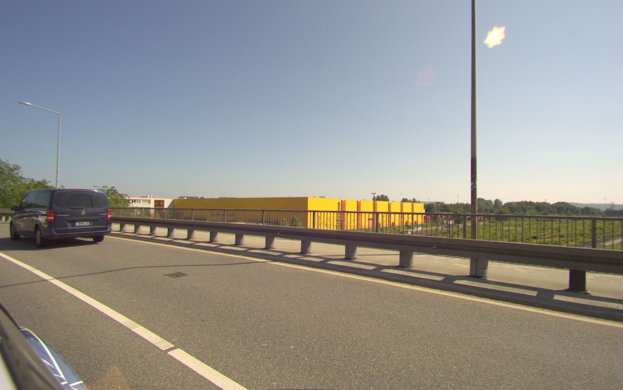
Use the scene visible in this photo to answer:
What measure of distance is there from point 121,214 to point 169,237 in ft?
7.61

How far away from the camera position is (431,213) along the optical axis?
8.77 metres

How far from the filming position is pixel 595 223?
653cm

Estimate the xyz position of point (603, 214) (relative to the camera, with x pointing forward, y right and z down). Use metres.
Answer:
(6.50, 5.96, 0.41)

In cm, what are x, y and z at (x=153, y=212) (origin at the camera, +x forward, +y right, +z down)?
(1827, -863, 99)

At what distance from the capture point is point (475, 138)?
8421 mm

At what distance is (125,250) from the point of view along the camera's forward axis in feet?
32.3

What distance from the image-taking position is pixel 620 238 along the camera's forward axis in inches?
252

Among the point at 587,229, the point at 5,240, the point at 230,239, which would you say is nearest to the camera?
the point at 587,229

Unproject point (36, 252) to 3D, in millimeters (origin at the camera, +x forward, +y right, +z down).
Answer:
(9571, -7995, 1676)

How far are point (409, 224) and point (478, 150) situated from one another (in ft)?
8.53

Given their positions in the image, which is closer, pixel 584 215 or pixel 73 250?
pixel 584 215

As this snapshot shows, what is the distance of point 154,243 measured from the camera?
1099 cm

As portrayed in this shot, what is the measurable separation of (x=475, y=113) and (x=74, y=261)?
10.6 meters

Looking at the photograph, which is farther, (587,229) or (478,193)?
(478,193)

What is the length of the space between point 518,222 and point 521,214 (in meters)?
0.18

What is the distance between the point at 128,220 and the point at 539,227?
1134 centimetres

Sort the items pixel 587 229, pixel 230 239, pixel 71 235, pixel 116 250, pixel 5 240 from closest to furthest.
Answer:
pixel 587 229 → pixel 71 235 → pixel 116 250 → pixel 230 239 → pixel 5 240

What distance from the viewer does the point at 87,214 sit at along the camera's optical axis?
366 inches

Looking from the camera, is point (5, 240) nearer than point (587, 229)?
No

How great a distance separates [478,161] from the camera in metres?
8.34

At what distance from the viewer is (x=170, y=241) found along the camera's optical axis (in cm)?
1104

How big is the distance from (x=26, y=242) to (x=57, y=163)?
1854cm
